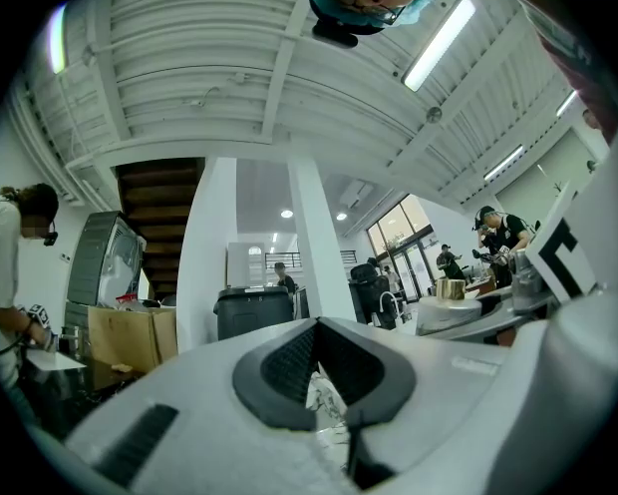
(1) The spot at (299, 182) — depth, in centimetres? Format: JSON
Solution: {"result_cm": 115.5}
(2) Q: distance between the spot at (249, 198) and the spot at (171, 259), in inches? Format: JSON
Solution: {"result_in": 119.0}
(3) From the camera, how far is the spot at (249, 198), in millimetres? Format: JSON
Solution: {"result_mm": 4337}
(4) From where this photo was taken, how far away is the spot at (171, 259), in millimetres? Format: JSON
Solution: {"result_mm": 1858}
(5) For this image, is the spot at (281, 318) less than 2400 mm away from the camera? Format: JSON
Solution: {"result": true}
